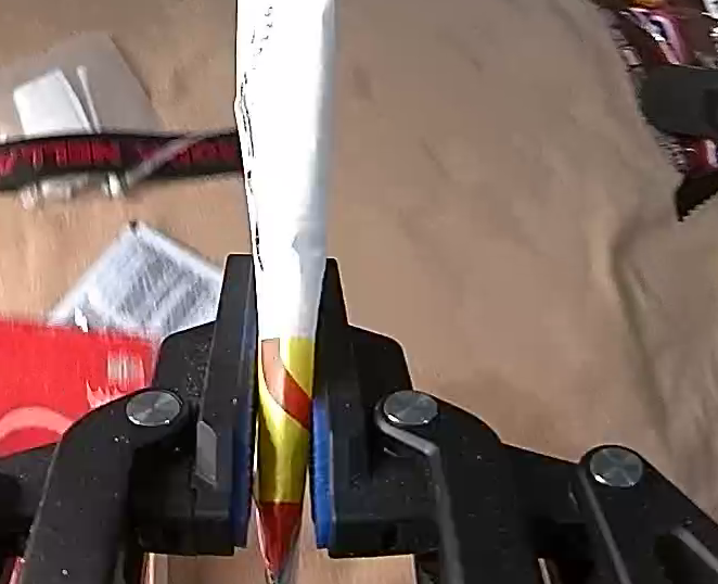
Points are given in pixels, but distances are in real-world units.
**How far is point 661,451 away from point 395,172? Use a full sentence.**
Going straight from point 661,451 to point 395,172 covers 195 mm.

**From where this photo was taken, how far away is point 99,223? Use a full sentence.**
Along the camera's viewing axis, point 99,223 is 278 mm out.

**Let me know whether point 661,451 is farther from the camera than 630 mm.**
No

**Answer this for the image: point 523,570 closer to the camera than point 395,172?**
Yes

